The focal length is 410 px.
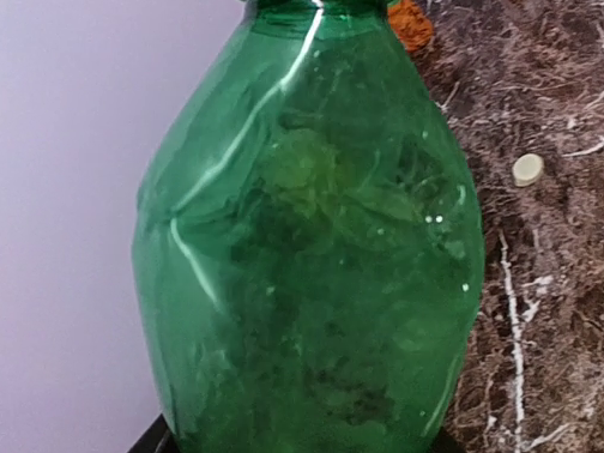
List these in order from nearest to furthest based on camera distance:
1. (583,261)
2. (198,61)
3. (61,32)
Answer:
(583,261)
(61,32)
(198,61)

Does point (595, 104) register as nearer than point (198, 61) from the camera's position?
Yes

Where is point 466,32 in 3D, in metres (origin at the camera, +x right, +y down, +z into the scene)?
(0.233, -0.266, 0.498)

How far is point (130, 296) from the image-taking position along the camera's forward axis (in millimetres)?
607

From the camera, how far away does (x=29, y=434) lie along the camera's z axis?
0.472 meters

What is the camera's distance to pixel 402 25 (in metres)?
0.522

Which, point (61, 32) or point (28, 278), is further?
point (61, 32)

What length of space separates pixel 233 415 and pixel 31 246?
59.2cm

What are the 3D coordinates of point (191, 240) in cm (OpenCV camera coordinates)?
(-1.4, 0.2, 5.2)

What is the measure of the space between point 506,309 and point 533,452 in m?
0.126

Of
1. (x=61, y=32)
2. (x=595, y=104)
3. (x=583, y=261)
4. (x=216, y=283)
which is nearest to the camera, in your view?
(x=216, y=283)

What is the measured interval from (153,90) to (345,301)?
2.268ft

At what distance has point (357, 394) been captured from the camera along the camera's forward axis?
0.054 m

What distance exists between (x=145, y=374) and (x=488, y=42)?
0.711 meters

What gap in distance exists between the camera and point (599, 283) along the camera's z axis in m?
0.271

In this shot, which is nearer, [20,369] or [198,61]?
[20,369]

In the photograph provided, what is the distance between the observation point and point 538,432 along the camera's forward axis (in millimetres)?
257

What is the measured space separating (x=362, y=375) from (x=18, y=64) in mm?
672

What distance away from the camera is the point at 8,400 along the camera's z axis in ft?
1.508

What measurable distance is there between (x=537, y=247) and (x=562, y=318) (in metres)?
0.070

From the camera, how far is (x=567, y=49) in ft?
1.210

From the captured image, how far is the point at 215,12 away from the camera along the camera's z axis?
0.735 metres

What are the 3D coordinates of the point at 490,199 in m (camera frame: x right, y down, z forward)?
(0.189, -0.025, 0.381)
